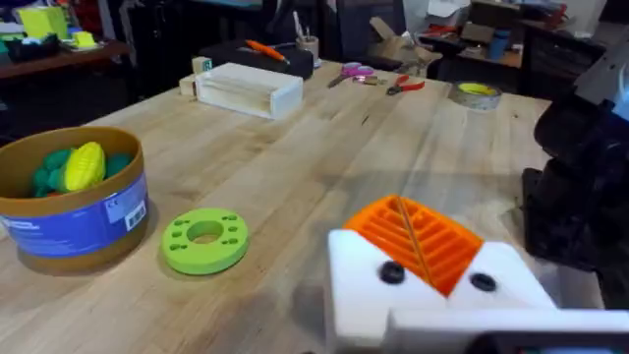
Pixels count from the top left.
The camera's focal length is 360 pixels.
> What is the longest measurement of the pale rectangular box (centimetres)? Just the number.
21.4
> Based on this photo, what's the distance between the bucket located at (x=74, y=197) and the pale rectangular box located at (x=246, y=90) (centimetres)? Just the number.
42.9
